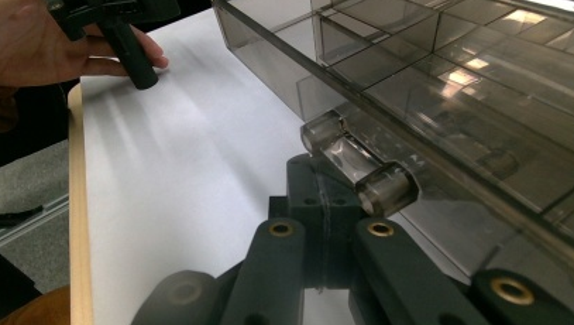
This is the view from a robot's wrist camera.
Ranking point (x=174, y=158) and point (x=95, y=277) by distance from the camera, which comes out farther? Answer in JSON.
=> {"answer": "point (x=174, y=158)"}
Ranking point (x=19, y=233) and point (x=411, y=134) by distance from the camera, which comes out farther? Answer in JSON.
=> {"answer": "point (x=19, y=233)"}
Ranking point (x=319, y=218) and point (x=158, y=242) by distance from the camera, which comes out farther? Answer in JSON.
=> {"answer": "point (x=158, y=242)"}
How far away from the viewer does point (x=102, y=82) sit? (Unit: centimetres) Roughly is fine. Answer in JSON.
=> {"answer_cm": 33}
